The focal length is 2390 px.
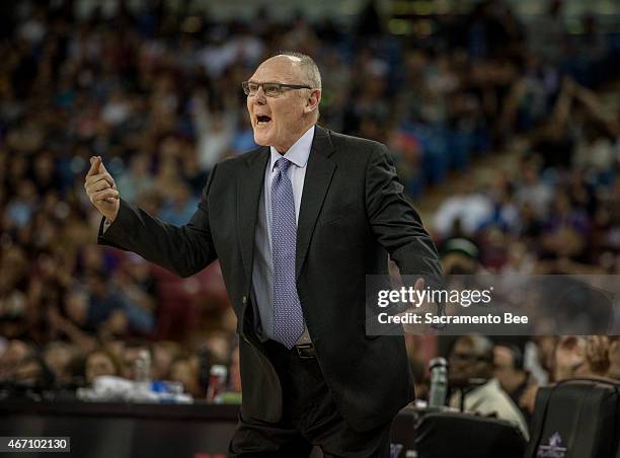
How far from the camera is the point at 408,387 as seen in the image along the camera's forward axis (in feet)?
23.9

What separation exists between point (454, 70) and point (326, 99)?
2.08 metres

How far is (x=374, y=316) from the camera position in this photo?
23.7 ft

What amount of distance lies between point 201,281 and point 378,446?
46.7 ft

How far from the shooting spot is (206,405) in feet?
33.9

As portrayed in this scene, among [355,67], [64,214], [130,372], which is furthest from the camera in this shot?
[355,67]

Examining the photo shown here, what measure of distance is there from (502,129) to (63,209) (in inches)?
229

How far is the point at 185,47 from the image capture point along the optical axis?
30.7 meters

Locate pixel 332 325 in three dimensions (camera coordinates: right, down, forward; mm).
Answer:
(68, 287, 7090)

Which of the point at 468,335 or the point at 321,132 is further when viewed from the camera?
the point at 468,335

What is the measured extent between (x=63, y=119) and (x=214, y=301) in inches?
281

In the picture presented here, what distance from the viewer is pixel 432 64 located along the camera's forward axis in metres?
29.2

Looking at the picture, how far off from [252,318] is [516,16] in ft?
78.5

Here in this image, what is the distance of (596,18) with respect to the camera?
3116 cm

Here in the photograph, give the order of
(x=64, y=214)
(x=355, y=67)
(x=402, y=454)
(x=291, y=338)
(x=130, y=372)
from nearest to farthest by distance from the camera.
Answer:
1. (x=291, y=338)
2. (x=402, y=454)
3. (x=130, y=372)
4. (x=64, y=214)
5. (x=355, y=67)

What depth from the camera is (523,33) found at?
30.2 meters

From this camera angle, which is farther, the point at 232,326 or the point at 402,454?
the point at 232,326

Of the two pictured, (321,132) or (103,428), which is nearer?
(321,132)

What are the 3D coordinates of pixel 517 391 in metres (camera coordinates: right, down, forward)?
(1.09, 0.86, 12.61)

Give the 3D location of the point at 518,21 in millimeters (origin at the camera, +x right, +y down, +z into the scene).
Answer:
(2663, -2650, 30547)

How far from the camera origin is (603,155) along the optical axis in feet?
80.8

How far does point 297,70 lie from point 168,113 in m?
20.1

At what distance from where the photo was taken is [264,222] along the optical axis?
7520 millimetres
